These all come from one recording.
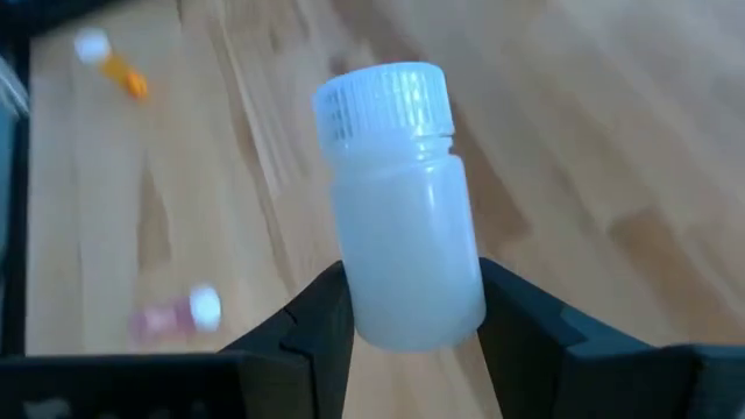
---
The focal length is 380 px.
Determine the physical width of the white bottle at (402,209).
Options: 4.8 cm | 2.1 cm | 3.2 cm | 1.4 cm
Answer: 3.2 cm
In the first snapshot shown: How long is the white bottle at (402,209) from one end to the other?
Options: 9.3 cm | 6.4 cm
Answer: 6.4 cm
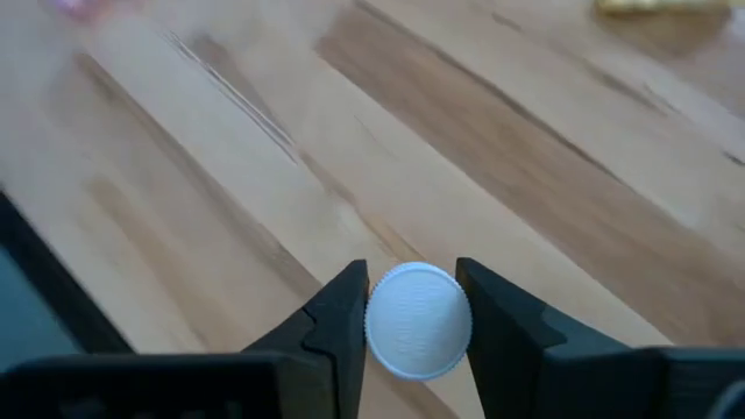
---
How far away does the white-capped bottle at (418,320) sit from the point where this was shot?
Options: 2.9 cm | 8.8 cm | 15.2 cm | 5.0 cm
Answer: 8.8 cm
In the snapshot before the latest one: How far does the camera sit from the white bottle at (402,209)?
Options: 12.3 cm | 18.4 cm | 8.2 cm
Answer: 8.2 cm
